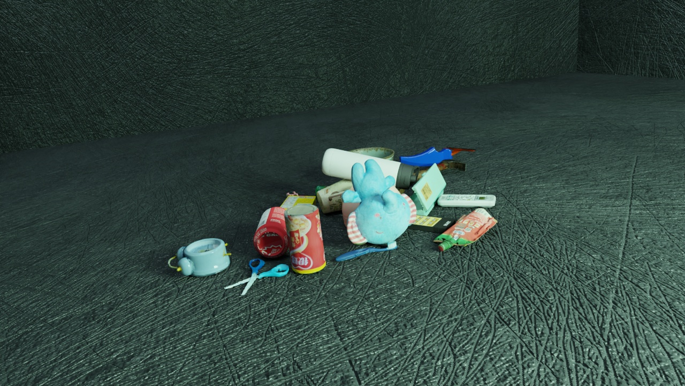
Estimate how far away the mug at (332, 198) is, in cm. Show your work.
Edge pixels: (318, 202), (352, 186)
Physical size across the view ≈ 9.5 cm
Size in the image = √((352 − 318)² + (202 − 186)²) = 38 px
Focal length ≈ 490 px
Distance = focal length × physical size / size in the image = 490 × 9.5 / 38 = 122.5 cm
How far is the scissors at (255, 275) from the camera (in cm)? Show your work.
Edge pixels: (224, 288), (288, 267)
Physical size across the view ≈ 13.1 cm
Size in the image = √((288 − 224)² + (288 − 267)²) = 67 px
Distance = focal length × physical size / size in the image = 490 × 13.1 / 67 = 95.8 cm
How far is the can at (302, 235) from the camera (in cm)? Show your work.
Edge pixels: (300, 204), (310, 273)
Physical size across the view ≈ 13.5 cm
Size in the image = √((310 − 300)² + (273 − 204)²) = 70 px
Distance = focal length × physical size / size in the image = 490 × 13.5 / 70 = 94.5 cm
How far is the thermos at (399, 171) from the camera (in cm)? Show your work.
Edge pixels: (322, 160), (417, 179)
Physical size across the view ≈ 24.1 cm
Size in the image = √((417 − 322)² + (179 − 160)²) = 97 px
Distance = focal length × physical size / size in the image = 490 × 24.1 / 97 = 121.7 cm
